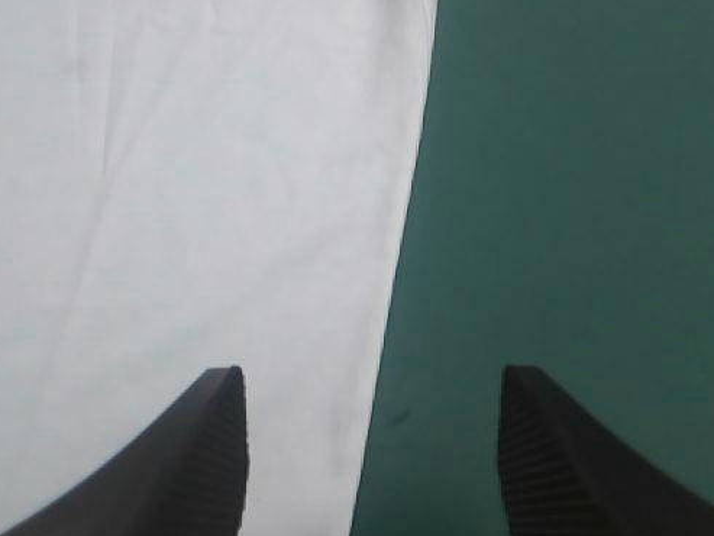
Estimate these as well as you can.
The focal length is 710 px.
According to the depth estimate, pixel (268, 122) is 31.8 cm from the camera.
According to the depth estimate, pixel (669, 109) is 31.1 cm from the camera.
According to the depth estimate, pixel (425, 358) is 28.2 cm from the camera.
